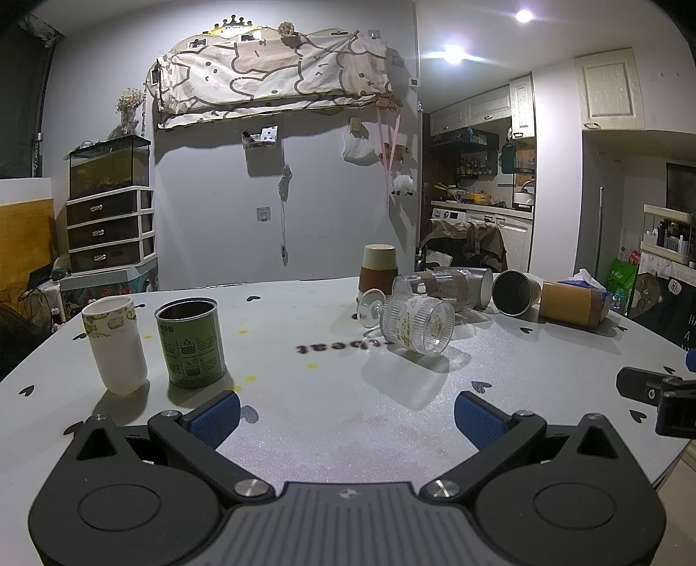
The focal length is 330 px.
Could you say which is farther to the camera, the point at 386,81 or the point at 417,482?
the point at 386,81

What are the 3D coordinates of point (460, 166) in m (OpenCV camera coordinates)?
(1.313, -1.773, 3.330)

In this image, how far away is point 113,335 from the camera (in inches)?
10.63

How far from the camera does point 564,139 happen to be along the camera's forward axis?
1.430 meters

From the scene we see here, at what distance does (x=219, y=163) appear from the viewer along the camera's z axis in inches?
43.48

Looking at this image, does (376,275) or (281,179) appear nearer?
(376,275)

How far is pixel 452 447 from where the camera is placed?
0.821ft

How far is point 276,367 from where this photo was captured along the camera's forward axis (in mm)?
381

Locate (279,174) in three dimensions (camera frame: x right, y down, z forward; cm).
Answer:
(-26.9, -56.9, 117.8)

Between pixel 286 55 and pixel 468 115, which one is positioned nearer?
pixel 286 55

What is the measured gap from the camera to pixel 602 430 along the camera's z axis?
0.070 metres

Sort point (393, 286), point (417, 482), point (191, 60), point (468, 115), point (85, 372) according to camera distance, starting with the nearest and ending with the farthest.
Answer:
point (417, 482) → point (85, 372) → point (393, 286) → point (191, 60) → point (468, 115)

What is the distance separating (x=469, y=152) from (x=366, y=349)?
345.2 cm

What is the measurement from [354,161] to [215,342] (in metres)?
1.114

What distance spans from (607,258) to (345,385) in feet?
7.038

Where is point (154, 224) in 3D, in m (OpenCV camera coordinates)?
(-0.787, -0.383, 1.121)

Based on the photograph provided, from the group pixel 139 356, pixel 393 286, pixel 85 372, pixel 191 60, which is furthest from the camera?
pixel 191 60

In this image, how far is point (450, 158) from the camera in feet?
10.814

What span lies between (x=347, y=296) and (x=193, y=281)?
2.932 feet

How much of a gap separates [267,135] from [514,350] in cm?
113.6

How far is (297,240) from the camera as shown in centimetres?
129.2

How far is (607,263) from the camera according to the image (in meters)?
1.594

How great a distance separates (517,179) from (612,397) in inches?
90.64
